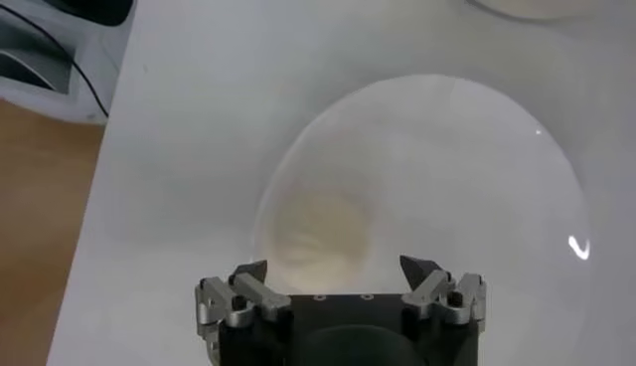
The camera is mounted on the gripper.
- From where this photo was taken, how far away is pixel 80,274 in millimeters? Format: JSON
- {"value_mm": 250}
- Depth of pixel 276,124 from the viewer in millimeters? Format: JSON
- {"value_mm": 274}
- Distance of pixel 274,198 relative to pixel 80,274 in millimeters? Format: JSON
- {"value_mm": 160}
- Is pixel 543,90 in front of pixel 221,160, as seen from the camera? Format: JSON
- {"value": false}
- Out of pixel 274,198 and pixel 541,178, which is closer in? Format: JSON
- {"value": "pixel 274,198"}
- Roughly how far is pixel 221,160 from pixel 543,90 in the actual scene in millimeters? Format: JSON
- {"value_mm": 314}
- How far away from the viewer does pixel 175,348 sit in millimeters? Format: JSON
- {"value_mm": 263}
